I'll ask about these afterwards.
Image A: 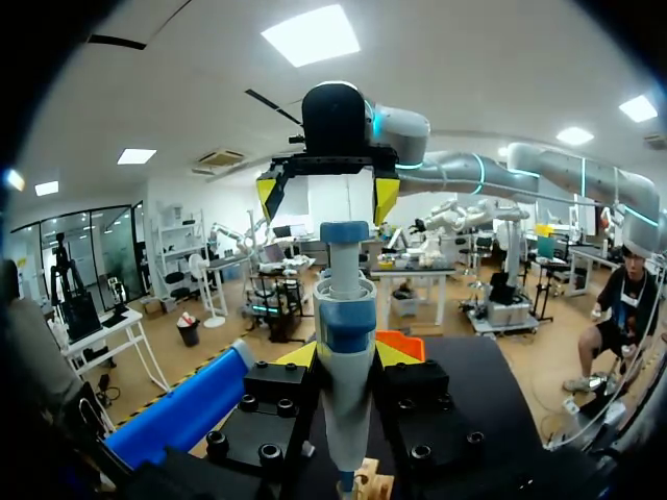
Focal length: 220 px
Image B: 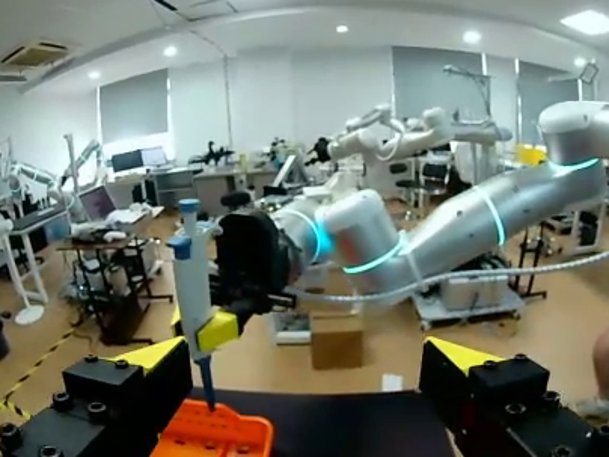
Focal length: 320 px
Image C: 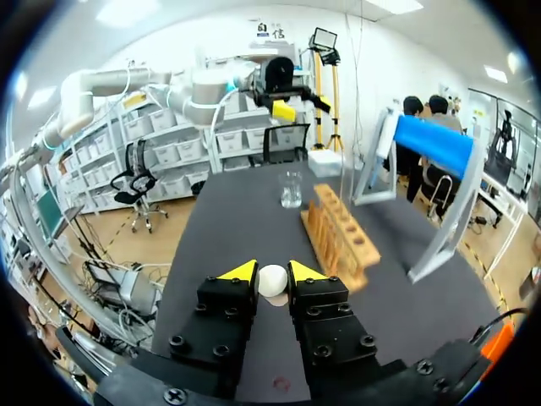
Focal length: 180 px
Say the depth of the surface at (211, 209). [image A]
Around 14.9 ft.
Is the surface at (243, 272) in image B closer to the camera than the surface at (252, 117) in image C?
Yes.
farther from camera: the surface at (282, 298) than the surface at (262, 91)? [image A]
Yes.
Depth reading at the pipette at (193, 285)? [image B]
Around 0.8 ft.
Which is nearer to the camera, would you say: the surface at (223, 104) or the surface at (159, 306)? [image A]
The surface at (223, 104).
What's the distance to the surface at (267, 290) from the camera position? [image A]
Around 9.2 ft.
